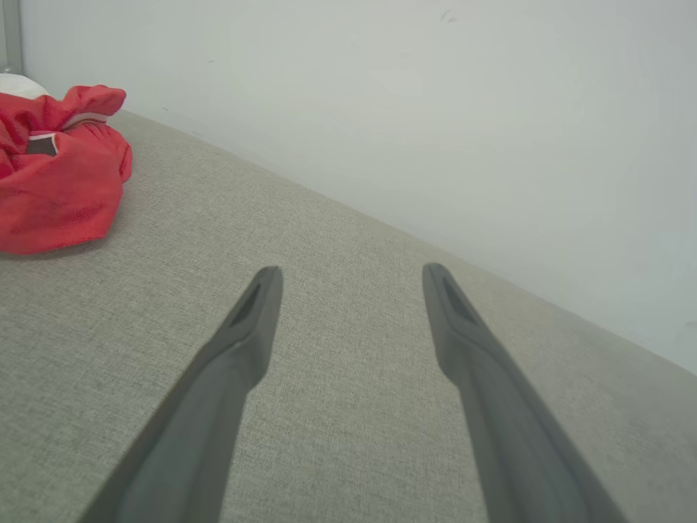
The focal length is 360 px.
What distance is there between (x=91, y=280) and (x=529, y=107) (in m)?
0.594

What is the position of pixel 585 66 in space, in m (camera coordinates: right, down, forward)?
(0.349, -0.288, 0.487)

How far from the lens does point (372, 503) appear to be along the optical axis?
0.205m

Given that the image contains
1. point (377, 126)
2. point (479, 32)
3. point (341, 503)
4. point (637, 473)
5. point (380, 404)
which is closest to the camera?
point (341, 503)

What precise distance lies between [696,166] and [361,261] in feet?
1.980

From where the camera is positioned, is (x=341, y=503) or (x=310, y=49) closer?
(x=341, y=503)

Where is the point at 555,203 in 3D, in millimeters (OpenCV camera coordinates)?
(365, -103, 603)

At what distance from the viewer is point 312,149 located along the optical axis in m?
0.627

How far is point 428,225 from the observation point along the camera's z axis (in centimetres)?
66.9

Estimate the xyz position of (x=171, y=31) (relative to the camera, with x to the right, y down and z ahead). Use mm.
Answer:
(-283, -367, 559)

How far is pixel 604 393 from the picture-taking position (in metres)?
0.367

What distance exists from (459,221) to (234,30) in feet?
1.609

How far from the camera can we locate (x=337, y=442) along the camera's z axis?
22.2 cm

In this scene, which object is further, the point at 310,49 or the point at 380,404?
the point at 310,49

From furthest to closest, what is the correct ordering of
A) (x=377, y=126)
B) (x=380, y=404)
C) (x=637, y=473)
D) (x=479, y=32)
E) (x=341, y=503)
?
(x=377, y=126), (x=479, y=32), (x=637, y=473), (x=380, y=404), (x=341, y=503)

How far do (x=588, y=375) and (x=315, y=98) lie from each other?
0.547m

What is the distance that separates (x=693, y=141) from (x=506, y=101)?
31.1 centimetres

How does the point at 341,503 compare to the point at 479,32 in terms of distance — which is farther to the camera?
the point at 479,32

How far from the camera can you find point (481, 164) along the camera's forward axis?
1.934ft

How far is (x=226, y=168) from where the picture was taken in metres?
0.426

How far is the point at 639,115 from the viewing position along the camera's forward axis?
50.8cm

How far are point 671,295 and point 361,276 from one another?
28.00 inches

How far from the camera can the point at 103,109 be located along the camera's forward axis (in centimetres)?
32.2
